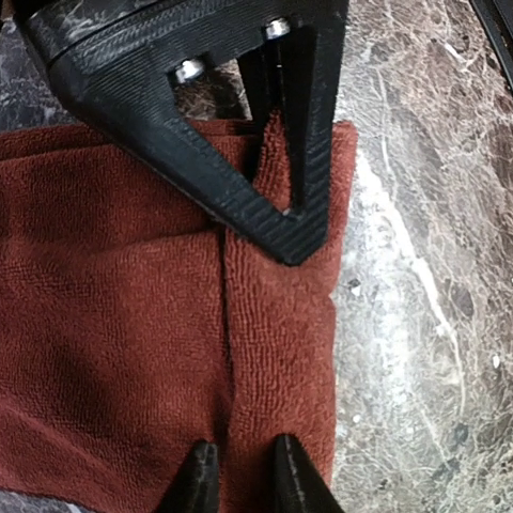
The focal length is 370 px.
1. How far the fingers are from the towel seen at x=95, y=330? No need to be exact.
2in
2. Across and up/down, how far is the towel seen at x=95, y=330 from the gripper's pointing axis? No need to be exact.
left: 2in / up: 1in
